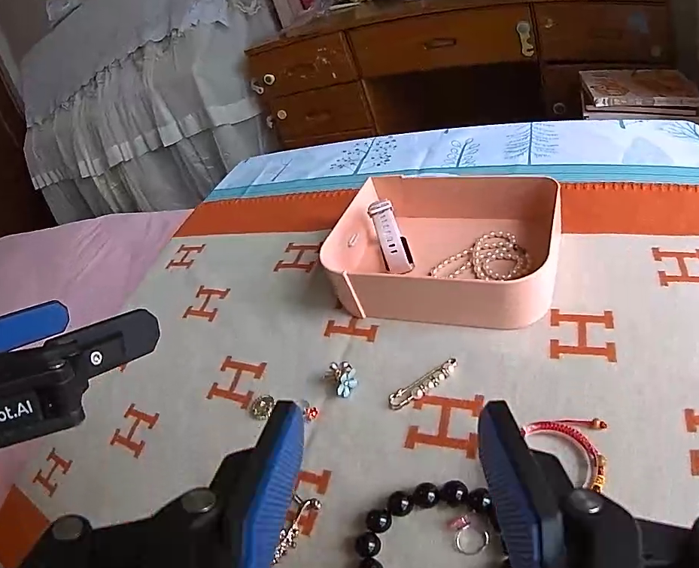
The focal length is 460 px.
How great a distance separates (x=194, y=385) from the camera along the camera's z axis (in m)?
0.371

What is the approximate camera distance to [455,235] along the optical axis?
40.0 cm

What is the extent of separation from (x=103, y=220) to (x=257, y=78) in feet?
2.063

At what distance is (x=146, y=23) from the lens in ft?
4.377

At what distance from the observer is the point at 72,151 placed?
5.713 ft

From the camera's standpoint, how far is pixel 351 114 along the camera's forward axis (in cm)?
130.5

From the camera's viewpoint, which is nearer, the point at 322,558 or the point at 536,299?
the point at 322,558

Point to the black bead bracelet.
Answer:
(436, 552)

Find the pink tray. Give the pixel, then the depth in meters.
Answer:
[449, 304], 0.313 meters

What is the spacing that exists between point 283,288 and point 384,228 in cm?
12.4

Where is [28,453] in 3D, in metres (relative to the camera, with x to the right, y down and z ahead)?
(-0.349, 0.176, 0.380)

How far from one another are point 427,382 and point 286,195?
0.345 metres

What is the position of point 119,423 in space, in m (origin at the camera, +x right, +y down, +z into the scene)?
(-0.212, 0.125, 0.368)

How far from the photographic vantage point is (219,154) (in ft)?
4.880

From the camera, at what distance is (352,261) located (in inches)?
15.77

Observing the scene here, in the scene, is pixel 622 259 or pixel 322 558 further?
pixel 622 259

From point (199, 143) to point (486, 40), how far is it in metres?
0.977

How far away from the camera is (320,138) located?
1407 mm

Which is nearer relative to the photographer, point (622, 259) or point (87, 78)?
point (622, 259)
